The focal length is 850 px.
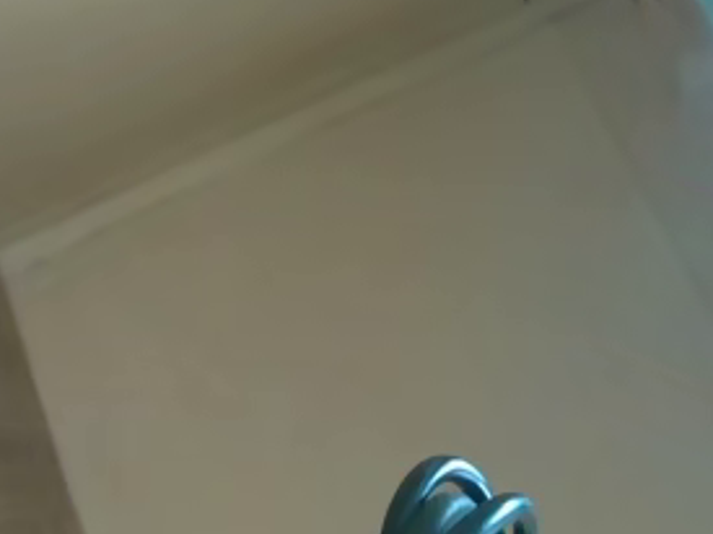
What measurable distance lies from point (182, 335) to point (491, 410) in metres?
0.329

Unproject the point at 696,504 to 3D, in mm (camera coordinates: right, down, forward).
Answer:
(311, 218, 743)

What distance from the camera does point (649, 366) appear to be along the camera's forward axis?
78.0 centimetres

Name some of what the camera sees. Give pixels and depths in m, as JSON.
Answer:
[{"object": "cardboard wall", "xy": [426, 257], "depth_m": 0.851}]

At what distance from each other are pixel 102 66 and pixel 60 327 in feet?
1.032

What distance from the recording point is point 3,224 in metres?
0.907

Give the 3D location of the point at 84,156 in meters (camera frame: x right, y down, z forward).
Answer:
(-0.268, -0.108, 0.851)

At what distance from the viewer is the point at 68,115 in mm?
778

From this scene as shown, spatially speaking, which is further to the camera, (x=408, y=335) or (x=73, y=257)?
(x=73, y=257)

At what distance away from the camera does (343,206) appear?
2.893 ft

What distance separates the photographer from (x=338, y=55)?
86.4cm

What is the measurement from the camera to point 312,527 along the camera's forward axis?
812mm

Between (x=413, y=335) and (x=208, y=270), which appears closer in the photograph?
(x=413, y=335)

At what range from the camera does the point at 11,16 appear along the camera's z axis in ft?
2.108

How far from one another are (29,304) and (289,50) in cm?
39.8

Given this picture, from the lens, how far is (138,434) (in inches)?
34.32

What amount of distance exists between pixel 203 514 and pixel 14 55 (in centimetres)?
45.7
